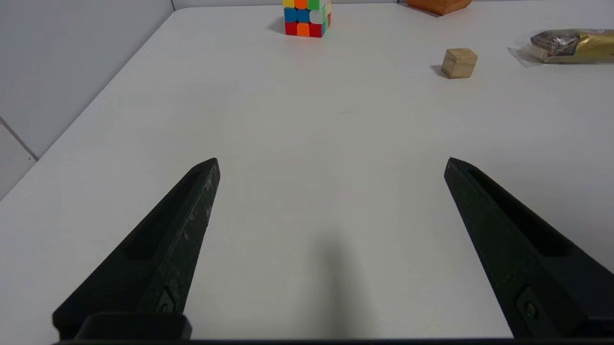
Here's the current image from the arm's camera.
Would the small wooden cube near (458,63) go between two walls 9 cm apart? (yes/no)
yes
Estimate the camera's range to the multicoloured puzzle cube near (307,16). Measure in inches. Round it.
Its depth is about 18 in.
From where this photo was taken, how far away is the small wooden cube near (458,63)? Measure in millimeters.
It's about 355 mm away.
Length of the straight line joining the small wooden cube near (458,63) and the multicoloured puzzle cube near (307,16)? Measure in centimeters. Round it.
roughly 22 cm
